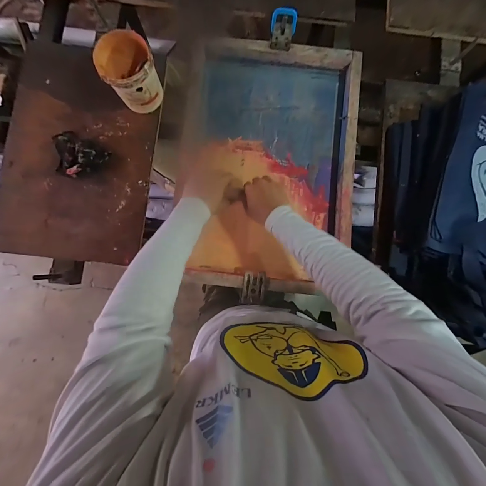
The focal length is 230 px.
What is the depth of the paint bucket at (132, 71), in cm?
58.1
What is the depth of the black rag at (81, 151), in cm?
61.1
